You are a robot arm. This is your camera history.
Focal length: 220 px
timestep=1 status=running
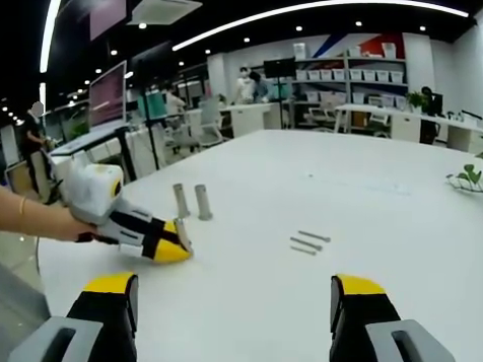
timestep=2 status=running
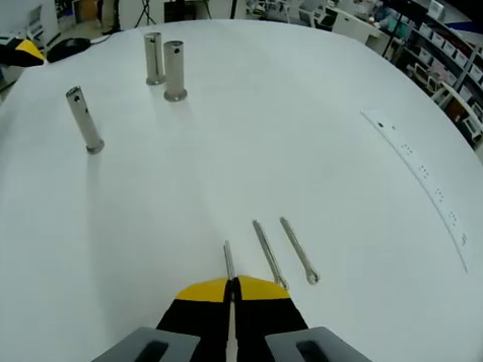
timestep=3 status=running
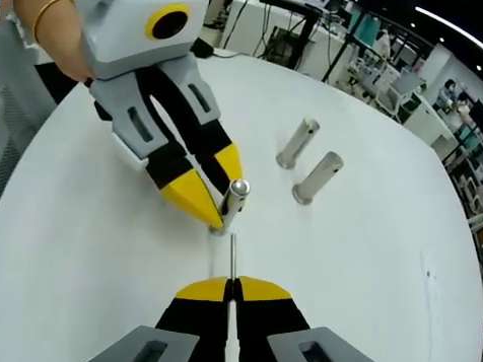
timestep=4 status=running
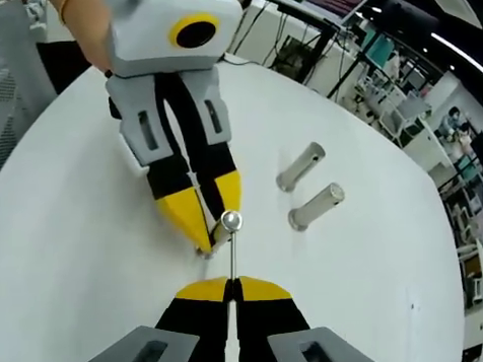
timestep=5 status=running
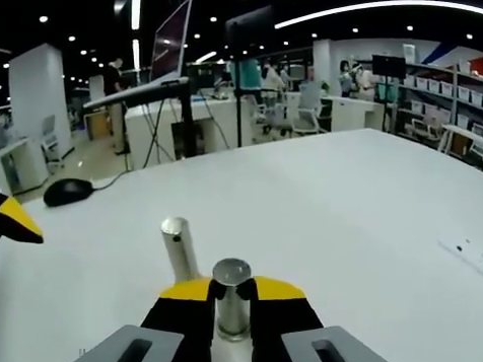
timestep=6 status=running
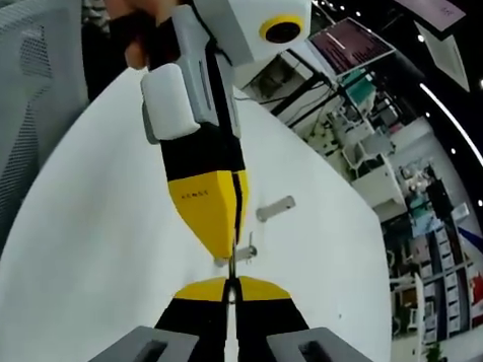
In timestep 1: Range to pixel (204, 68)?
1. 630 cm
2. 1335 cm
1.
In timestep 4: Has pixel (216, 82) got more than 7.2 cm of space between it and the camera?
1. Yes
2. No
1.
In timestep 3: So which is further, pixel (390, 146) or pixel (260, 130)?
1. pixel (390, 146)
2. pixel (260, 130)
1.
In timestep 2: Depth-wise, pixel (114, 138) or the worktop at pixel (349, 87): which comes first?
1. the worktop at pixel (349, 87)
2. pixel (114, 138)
2.
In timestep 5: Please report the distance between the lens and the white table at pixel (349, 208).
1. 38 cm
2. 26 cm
2.
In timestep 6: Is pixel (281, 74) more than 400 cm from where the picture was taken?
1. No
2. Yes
1.
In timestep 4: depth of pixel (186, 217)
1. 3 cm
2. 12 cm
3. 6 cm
2.
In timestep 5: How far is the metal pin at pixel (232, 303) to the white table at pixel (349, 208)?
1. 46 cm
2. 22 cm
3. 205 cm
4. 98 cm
2.
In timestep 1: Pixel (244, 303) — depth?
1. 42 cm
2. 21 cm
2.
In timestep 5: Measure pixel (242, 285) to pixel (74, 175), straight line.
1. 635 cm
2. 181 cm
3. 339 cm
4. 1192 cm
3.
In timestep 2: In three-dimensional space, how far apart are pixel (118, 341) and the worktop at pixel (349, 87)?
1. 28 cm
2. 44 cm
2.
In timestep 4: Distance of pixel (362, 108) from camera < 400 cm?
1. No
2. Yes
2.
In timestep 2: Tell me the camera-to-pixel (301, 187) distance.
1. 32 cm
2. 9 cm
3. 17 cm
3.
